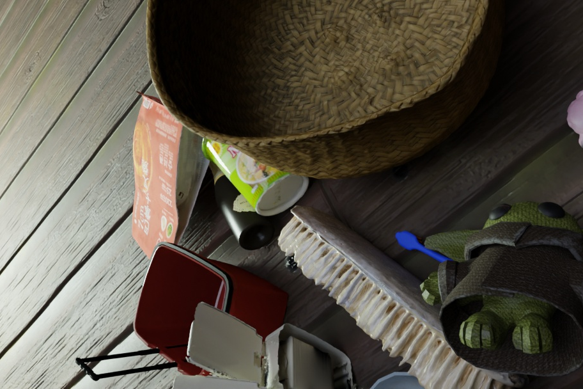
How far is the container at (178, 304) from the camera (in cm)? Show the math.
Edge pixels: (75, 360), (288, 296)
Real size ≈ 24.1 cm
Size in the image = √((288 − 75)² + (360 − 296)²) = 222 px
Focal length ≈ 590 px
Distance = focal length × real size / size in the image = 590 × 24.1 / 222 = 64.0 cm
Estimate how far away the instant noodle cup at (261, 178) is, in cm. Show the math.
Edge pixels: (201, 147), (306, 190)
Real size ≈ 13.2 cm
Size in the image = √((306 − 201)² + (190 − 147)²) = 113 px
Distance = focal length × real size / size in the image = 590 × 13.2 / 113 = 68.9 cm
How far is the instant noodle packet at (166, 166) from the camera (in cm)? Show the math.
Edge pixels: (149, 96), (149, 257)
Real size ≈ 22.0 cm
Size in the image = 257 − 96 = 161 px
Distance = focal length × real size / size in the image = 590 × 22.0 / 161 = 80.6 cm
